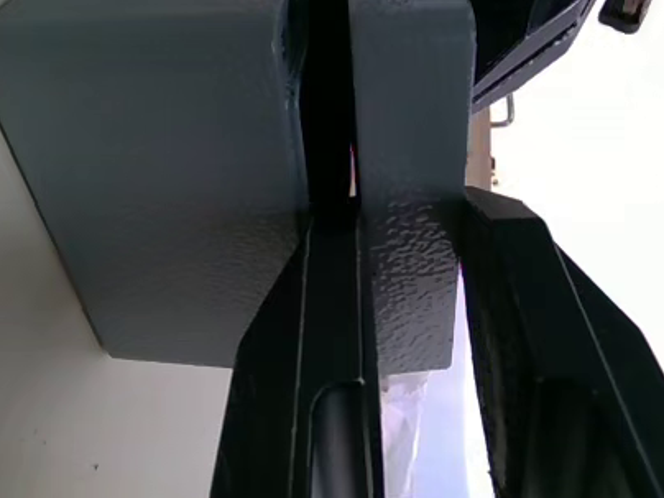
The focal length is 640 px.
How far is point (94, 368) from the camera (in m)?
0.123
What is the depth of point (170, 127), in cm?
8.5
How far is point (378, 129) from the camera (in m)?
0.086
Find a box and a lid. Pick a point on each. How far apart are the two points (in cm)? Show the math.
Box: pixel (163, 112), depth ≈ 8.4 cm
Lid: pixel (408, 30), depth ≈ 7.9 cm
Offset in the image plane ≈ 3.3 cm
Depth offset = 8.4 - 7.9 = 0.5 cm
Distance = √(offset in the image plane² + depth offset²) = √(3.3² + 0.5²) = 3.3 cm
